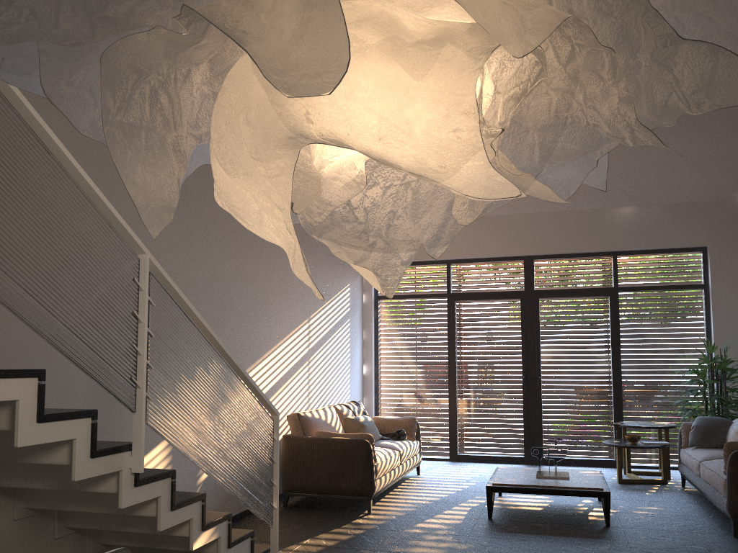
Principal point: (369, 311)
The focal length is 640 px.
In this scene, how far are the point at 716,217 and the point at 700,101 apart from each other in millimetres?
8764

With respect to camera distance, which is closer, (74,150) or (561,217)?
(74,150)

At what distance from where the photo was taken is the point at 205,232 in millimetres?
5286

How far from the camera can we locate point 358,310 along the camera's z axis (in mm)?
9319

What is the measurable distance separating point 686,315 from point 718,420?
209 cm

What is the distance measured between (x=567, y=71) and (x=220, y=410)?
3.07 metres

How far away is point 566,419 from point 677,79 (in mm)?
8651

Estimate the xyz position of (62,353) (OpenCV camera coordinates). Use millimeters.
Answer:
(-1178, 160, 2452)

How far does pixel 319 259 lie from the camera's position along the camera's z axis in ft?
25.7

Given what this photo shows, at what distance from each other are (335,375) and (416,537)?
11.3 ft

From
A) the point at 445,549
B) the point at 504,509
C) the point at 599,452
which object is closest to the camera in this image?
the point at 445,549

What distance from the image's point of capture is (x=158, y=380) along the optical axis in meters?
3.02

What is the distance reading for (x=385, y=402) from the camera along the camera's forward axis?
952 centimetres

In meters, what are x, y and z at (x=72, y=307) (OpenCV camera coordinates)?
(-1.16, -0.02, 2.50)

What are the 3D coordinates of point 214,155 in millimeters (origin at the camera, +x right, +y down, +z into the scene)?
(-188, -191, 778)

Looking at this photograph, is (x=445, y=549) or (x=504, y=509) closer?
(x=445, y=549)

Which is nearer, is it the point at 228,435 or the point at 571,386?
the point at 228,435

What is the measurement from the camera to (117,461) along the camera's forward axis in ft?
9.19

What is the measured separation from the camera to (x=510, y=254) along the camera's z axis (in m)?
9.00

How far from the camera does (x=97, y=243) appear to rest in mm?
2644

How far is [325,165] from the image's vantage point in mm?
928

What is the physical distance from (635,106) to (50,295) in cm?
221

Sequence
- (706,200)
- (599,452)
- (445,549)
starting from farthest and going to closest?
(599,452), (706,200), (445,549)
